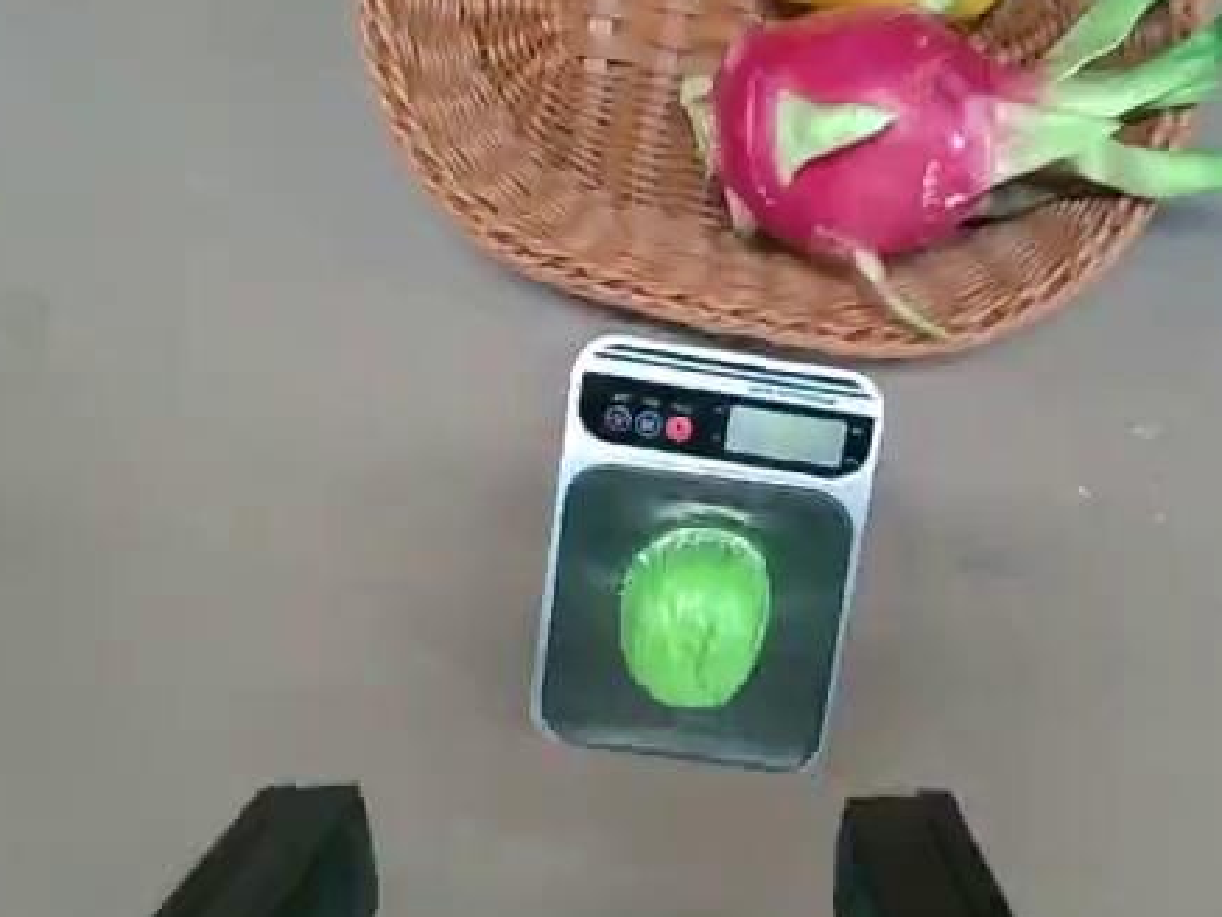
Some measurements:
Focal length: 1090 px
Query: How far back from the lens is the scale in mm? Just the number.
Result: 516
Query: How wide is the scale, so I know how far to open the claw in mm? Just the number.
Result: 145
